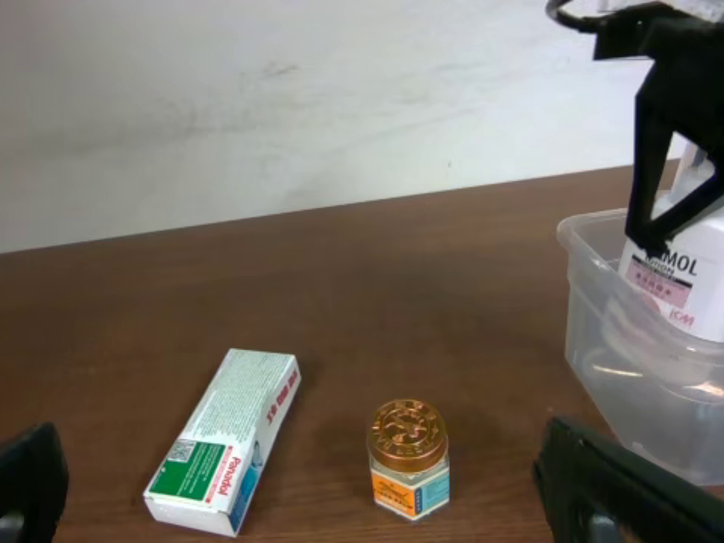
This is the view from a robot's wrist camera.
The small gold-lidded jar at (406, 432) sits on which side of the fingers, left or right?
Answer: right
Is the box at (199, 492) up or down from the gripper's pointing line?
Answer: down
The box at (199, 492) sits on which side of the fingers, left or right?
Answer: left
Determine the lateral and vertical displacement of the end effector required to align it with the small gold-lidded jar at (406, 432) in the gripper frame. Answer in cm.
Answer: right 4.9 centimetres and down 10.3 centimetres
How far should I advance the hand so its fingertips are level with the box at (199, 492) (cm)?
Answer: around 10.5 centimetres
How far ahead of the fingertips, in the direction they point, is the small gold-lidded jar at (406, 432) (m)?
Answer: around 0.110 metres
